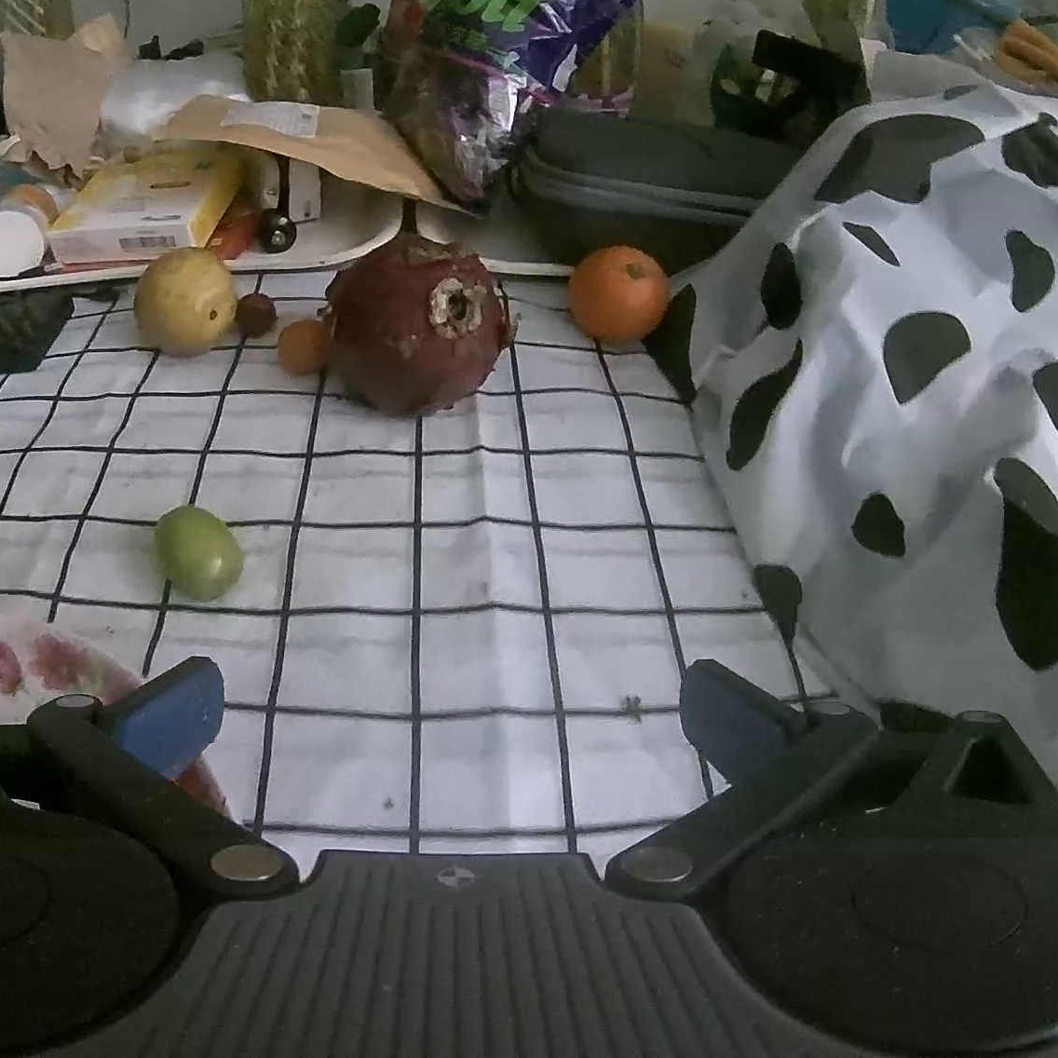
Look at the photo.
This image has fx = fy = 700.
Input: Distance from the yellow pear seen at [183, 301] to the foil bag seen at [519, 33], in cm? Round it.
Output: ~25 cm
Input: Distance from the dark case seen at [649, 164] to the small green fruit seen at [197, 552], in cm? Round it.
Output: ~29 cm
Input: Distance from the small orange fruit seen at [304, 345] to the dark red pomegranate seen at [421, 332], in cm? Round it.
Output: ~8 cm
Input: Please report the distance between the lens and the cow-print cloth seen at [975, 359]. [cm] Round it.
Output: The camera is 23 cm from the cow-print cloth seen at [975, 359].
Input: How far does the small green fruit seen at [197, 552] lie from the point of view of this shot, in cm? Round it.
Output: Roughly 23 cm from the viewpoint.
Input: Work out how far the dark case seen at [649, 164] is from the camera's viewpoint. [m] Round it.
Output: Looks like 0.33 m.
